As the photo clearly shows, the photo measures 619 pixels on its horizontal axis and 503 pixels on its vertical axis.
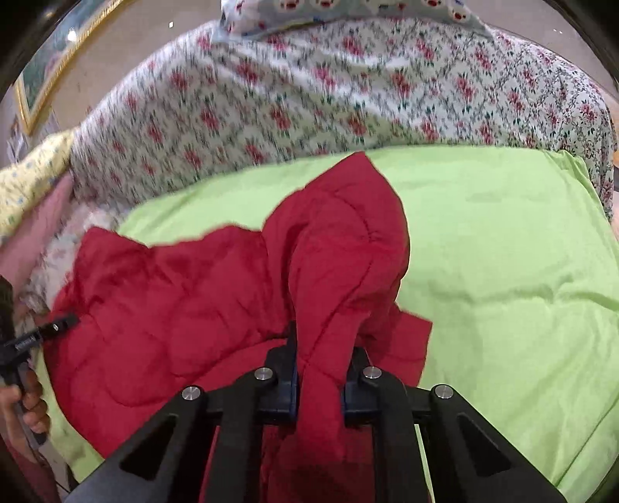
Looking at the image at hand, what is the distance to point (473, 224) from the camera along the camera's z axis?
0.889 ft

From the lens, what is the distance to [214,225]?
393 millimetres

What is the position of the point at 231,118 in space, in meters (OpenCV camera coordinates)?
(-0.160, -0.287, 0.383)

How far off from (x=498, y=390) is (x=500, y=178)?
1.159ft

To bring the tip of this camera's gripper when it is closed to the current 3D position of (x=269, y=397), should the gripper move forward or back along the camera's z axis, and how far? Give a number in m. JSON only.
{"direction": "back", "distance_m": 0.060}

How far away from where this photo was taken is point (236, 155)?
447 millimetres

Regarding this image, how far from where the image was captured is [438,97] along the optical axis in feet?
1.112

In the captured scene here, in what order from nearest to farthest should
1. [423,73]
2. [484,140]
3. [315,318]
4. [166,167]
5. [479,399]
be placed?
[315,318] < [479,399] < [423,73] < [484,140] < [166,167]

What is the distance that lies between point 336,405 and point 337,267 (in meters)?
0.060

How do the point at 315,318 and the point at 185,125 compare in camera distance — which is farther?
the point at 185,125

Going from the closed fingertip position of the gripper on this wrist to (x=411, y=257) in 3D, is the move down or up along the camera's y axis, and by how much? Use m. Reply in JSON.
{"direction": "up", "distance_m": 0.046}

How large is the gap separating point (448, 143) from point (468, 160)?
0.201 feet

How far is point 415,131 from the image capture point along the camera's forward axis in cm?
37.6

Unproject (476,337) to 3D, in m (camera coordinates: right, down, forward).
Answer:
(0.158, 0.071, 0.186)

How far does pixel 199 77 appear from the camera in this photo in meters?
0.309

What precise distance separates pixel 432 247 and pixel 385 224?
0.186 metres

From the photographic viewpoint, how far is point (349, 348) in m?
0.087

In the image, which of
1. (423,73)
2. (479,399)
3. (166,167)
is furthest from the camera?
(166,167)

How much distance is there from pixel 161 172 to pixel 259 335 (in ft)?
1.755

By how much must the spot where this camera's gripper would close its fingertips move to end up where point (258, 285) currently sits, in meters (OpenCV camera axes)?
(-0.042, -0.021, 0.043)

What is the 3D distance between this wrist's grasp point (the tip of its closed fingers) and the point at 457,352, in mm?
152

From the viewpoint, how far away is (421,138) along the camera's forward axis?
0.385m

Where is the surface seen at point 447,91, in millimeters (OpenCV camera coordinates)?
(268, -350, 328)

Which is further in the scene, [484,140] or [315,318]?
[484,140]

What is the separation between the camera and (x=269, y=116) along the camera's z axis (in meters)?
0.383

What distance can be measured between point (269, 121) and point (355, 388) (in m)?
0.459

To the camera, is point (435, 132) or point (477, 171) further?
point (435, 132)
